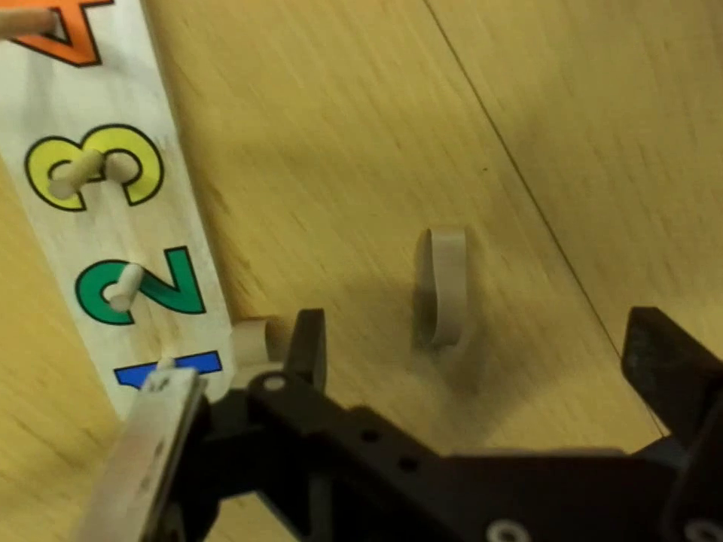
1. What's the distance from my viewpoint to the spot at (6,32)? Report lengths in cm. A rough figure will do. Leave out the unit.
15
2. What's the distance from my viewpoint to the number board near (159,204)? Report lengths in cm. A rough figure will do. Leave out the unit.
19
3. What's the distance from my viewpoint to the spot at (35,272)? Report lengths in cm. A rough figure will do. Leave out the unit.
20
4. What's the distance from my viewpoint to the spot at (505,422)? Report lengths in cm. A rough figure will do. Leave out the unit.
26
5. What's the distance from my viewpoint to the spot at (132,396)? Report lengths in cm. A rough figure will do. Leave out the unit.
22
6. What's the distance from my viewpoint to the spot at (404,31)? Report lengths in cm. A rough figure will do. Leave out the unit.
18
